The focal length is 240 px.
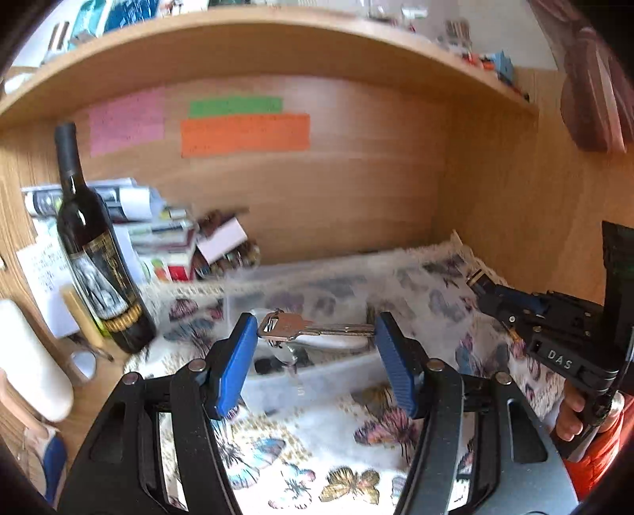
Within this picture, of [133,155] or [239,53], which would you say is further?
[133,155]

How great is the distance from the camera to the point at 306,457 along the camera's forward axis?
6.48 inches

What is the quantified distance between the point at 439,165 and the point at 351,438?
1.718 feet

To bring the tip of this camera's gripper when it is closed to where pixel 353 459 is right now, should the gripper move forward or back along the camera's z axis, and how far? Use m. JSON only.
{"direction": "forward", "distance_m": 0.032}

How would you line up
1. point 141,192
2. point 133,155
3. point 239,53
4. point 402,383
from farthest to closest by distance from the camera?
point 133,155, point 141,192, point 239,53, point 402,383

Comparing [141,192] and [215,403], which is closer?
[215,403]

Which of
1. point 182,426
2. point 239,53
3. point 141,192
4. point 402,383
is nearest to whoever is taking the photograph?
point 182,426

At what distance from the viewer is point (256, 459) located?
15.7 centimetres

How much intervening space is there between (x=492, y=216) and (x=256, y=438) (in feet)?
1.635

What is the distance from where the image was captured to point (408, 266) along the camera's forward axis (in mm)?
447

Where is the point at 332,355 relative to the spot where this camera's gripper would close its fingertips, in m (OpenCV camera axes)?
(0.018, 0.084, 0.142)

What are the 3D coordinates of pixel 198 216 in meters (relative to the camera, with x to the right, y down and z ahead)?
(-0.201, -0.068, 0.374)

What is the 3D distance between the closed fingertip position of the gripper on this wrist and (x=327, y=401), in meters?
0.144

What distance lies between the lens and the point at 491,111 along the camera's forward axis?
12.01 inches

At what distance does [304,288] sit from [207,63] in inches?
13.72

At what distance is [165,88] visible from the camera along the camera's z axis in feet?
0.808

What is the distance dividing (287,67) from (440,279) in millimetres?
433

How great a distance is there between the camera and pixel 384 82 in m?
0.314

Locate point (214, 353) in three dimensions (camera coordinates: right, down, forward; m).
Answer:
(-0.039, 0.037, 0.082)

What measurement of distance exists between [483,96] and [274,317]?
1.283ft

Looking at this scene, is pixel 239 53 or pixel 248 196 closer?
pixel 239 53

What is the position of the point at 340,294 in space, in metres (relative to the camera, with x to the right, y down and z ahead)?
(0.037, 0.059, 0.374)

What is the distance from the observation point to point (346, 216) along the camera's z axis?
1.527 feet

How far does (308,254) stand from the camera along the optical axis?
0.478 meters

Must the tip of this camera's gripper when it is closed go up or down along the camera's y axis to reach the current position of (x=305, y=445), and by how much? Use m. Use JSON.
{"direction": "down", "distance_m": 0.141}

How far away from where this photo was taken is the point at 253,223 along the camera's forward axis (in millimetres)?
413

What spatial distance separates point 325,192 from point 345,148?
88 mm
